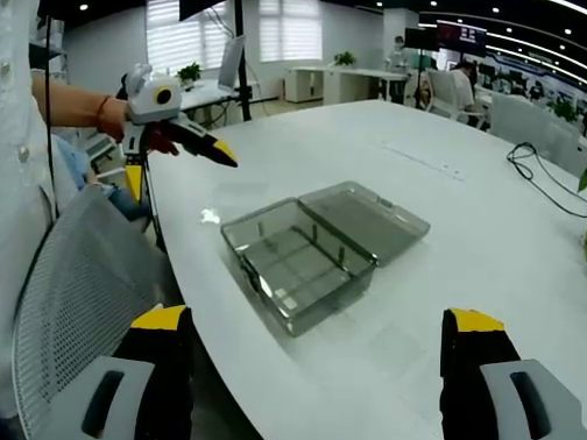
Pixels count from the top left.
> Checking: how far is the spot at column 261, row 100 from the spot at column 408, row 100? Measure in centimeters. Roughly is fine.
304
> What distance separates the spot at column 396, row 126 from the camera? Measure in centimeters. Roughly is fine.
78
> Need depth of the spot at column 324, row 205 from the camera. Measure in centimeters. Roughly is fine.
36
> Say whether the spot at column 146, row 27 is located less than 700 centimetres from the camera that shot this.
Yes.
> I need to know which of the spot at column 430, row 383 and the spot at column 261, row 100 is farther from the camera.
spot at column 261, row 100
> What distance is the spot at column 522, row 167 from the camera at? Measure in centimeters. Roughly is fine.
51
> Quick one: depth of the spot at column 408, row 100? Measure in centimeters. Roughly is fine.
359
